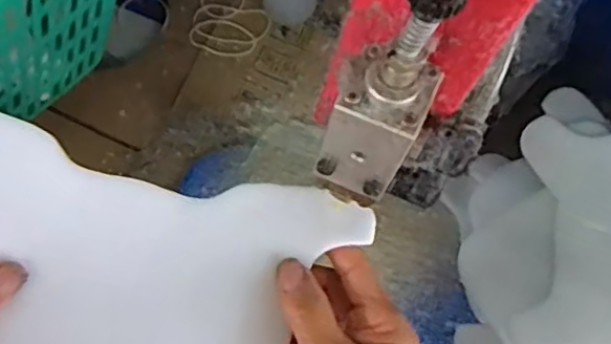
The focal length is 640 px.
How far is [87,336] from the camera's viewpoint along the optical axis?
32.0 cm

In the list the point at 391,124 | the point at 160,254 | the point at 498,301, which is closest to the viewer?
the point at 391,124

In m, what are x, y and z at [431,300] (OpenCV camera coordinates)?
(0.104, 0.111, 0.565)

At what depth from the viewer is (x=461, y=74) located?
27.6 centimetres

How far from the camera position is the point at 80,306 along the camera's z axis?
31.9 centimetres

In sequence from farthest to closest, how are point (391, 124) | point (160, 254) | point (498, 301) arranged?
point (498, 301) > point (160, 254) > point (391, 124)

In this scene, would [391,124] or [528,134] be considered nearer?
[391,124]

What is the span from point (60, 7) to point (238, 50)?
26.4 centimetres

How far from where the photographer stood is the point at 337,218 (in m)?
0.367

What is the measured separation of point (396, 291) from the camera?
56.1 cm

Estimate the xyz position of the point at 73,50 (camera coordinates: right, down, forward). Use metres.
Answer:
(-0.173, -0.090, 0.460)

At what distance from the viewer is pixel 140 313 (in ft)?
1.085

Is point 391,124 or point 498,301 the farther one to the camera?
point 498,301

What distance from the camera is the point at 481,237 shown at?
0.505 meters

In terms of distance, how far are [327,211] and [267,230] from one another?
0.036m

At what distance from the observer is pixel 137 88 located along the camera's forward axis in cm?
60.7

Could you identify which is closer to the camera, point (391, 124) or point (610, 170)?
point (391, 124)

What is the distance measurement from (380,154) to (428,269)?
0.307 metres

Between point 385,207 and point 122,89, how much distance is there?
0.273 m

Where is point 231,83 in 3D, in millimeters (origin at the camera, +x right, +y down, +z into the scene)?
(-76, -85, 626)

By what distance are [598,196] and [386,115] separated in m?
0.276

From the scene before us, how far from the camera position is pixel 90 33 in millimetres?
467
